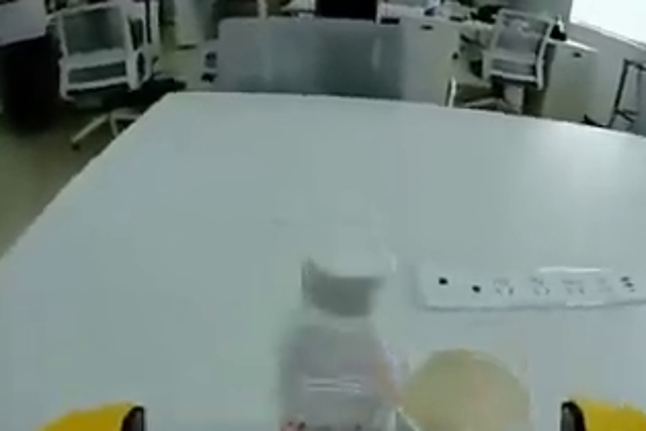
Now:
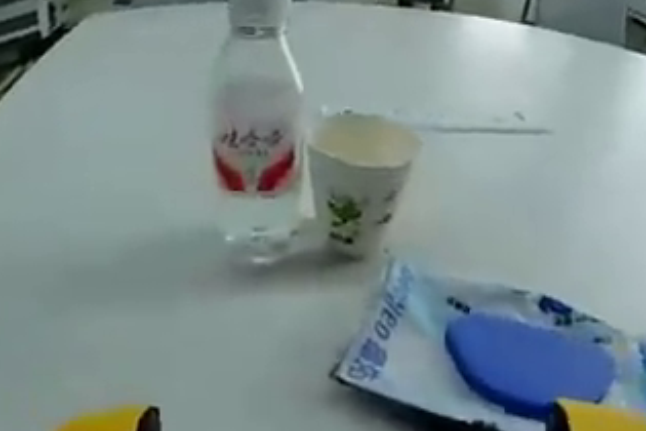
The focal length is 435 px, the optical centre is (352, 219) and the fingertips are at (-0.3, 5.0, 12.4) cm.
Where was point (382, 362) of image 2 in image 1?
out of view
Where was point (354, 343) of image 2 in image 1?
out of view
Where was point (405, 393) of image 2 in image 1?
out of view
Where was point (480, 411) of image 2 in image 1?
out of view
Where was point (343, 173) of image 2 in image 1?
out of view
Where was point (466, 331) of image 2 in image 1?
out of view
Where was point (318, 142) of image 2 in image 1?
[408, 404]
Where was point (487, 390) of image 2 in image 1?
out of view
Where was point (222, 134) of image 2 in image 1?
[288, 419]
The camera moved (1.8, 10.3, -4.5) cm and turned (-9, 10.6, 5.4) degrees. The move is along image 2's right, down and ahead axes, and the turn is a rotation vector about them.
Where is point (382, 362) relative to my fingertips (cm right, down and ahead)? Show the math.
Same point in image 1: out of view, so can't triangulate
Depth by eye ≈ 21.9 cm
Right of the camera ≈ 1.6 cm
Down from the camera ≈ 7.5 cm
From the fingertips = (right, down, depth) − fingertips = (1.6, 7.5, 21.9) − (-0.3, 5.0, 12.4) = (1.9, 2.5, 9.5) cm
Is that point where the fingertips would close? no
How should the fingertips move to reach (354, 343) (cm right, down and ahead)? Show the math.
Same point in image 1: out of view, so can't triangulate
Depth by eye ≈ 21.9 cm
Right of the camera ≈ 0.1 cm
Down from the camera ≈ 6.5 cm
From the fingertips = (right, down, depth) − fingertips = (0.1, 6.5, 21.9) − (-0.3, 5.0, 12.4) = (0.4, 1.5, 9.5) cm
Is that point where the fingertips would close? no
